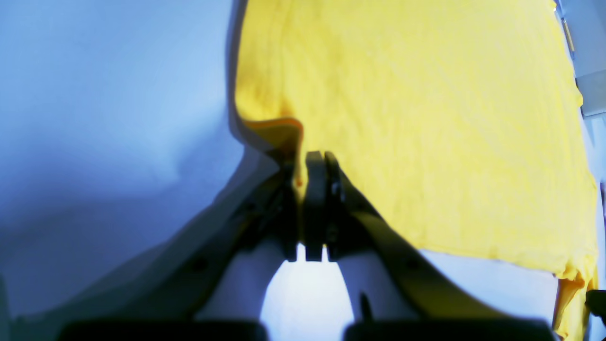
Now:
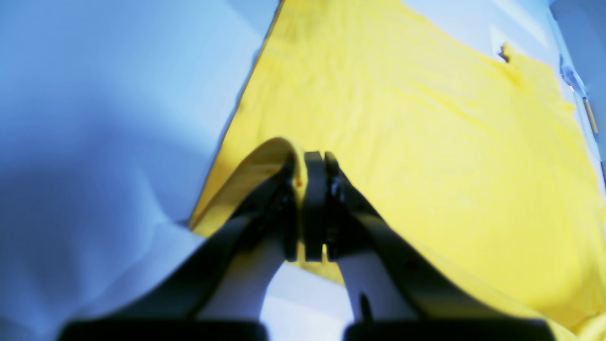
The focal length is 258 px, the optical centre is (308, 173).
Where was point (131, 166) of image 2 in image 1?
out of view
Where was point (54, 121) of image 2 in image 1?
out of view
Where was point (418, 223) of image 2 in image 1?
[476, 75]
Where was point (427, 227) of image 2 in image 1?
[483, 83]
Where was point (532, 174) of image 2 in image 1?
[558, 61]
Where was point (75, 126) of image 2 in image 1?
out of view
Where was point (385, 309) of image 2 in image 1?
on the gripper
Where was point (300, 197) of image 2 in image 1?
moved
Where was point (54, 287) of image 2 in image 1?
out of view
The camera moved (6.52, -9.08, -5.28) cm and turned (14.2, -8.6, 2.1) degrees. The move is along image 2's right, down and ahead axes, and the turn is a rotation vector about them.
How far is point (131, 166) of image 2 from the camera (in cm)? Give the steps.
Match in image 1: out of view, so can't triangulate
Depth by eye: about 17.6 cm
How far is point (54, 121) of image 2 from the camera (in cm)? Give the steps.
Match in image 1: out of view, so can't triangulate
Depth by eye: about 16.2 cm
